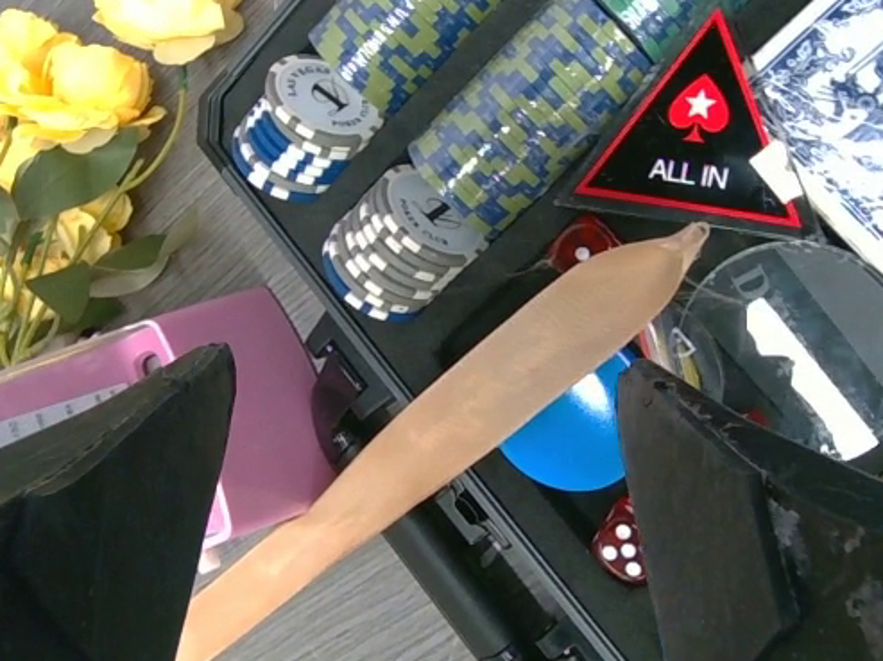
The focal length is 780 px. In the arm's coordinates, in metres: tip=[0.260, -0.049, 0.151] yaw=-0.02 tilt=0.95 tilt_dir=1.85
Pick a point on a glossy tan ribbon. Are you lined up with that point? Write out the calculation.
Glossy tan ribbon: at (581, 319)
Where the gripper would land if it went straight down: (518, 342)
Offset right in the picture: about 0.018 m
Offset up in the picture: about 0.007 m
Picture right, in the arm's axes = (cos(yaw), sin(yaw)) = (cos(-0.02), sin(-0.02)) = (1.000, -0.020)
Picture up, in the arm's axes = (-sin(yaw), cos(yaw)) = (0.020, 1.000)
Move = offset right * picture right + offset up * picture up = 0.018 * (1.000, -0.020) + 0.007 * (0.020, 1.000) = (0.018, 0.007) m
New position = tip + move = (0.260, -0.049) + (0.018, 0.007) = (0.278, -0.042) m
Distance to move = sqrt(0.018^2 + 0.007^2) = 0.019 m
Lined up (within 0.02 m)? 0.019 < 0.02, so yes
